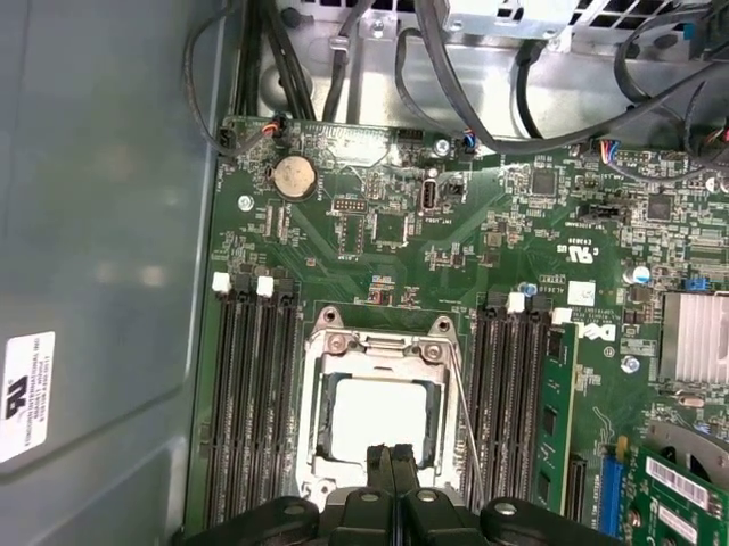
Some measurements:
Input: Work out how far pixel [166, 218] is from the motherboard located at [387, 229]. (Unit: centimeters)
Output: 10 centimeters
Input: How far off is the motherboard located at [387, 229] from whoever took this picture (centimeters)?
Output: 22 centimeters
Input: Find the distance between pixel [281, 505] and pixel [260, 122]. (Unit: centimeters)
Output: 18 centimeters
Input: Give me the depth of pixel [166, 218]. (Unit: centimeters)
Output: 18 centimeters
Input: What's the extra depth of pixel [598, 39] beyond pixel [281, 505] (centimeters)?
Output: 13 centimeters
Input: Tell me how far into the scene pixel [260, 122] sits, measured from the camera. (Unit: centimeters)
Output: 22 centimeters
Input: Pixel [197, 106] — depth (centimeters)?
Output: 20 centimeters
